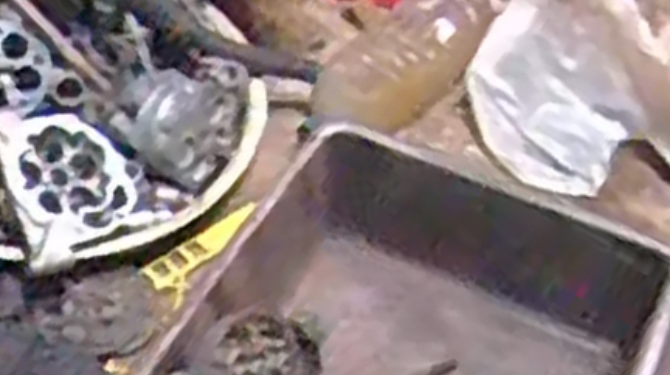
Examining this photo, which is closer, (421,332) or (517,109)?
(421,332)

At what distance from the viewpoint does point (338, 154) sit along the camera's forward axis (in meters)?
0.966

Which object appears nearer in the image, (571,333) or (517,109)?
(571,333)

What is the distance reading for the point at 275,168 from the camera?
1.136 m

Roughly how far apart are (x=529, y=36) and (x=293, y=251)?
0.366m

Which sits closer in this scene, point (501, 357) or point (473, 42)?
point (501, 357)

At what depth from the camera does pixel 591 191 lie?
43.72 inches

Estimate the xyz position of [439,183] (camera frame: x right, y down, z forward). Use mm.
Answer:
(82, -3, 958)

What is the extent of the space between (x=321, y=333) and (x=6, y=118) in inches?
12.05

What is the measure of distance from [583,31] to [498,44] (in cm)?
8.2

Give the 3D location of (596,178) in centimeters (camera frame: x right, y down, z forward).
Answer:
(23.7, -0.8, 111.5)

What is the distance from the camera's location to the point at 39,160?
3.144ft

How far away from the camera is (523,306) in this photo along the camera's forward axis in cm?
97.5

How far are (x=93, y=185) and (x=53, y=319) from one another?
114 millimetres

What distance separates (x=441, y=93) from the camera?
1.155 m

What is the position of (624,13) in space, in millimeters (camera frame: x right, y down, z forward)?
(280, -169, 1182)

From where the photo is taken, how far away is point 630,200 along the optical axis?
1110 millimetres

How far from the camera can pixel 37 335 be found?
951 mm

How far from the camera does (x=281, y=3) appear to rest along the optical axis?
1.157 m

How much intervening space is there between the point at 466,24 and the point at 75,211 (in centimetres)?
42.9

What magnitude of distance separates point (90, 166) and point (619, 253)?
0.427 m
